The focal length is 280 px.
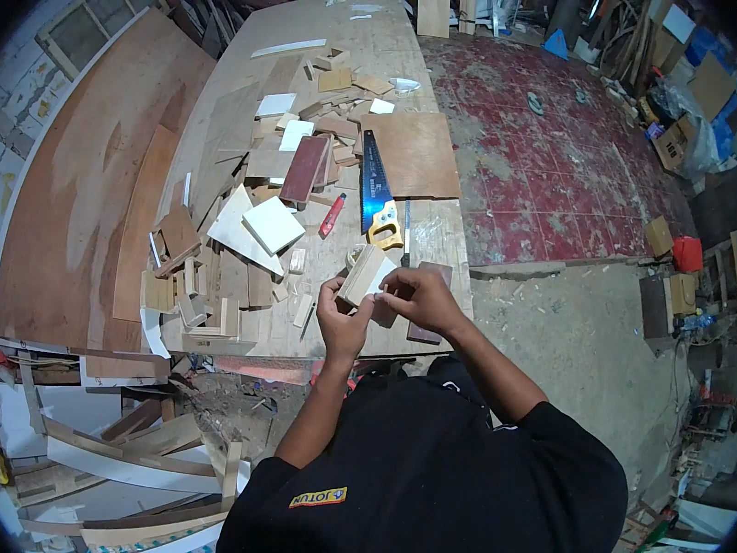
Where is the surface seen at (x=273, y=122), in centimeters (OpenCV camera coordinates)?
(-36.8, -60.3, 94.1)

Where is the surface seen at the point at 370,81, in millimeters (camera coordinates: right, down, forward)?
(9, -816, 981)

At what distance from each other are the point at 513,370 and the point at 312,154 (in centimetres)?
80.6

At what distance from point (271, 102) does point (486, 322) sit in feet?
4.964

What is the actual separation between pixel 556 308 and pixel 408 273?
4.893ft

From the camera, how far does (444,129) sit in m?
0.858

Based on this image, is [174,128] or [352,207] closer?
[352,207]

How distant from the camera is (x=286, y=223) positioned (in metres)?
0.798

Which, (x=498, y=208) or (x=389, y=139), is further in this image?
(x=498, y=208)

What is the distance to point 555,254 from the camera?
138.9 cm

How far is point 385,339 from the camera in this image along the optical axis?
754mm

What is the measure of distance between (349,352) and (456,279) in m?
0.474

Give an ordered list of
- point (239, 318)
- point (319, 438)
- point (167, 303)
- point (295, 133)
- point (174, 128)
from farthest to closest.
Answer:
point (174, 128), point (295, 133), point (167, 303), point (239, 318), point (319, 438)

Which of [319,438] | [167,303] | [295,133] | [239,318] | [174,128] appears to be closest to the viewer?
[319,438]

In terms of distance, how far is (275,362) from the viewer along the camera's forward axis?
0.839m

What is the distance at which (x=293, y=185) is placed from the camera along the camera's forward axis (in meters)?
0.830

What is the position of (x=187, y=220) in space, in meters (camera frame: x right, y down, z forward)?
(-0.605, -0.194, 0.796)

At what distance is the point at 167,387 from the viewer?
132.7 centimetres

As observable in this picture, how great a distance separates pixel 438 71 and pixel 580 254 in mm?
1678

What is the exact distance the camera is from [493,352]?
0.391 m

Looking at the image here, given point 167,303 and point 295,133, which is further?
point 295,133

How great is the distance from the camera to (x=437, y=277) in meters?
0.393

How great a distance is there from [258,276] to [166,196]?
2.034ft
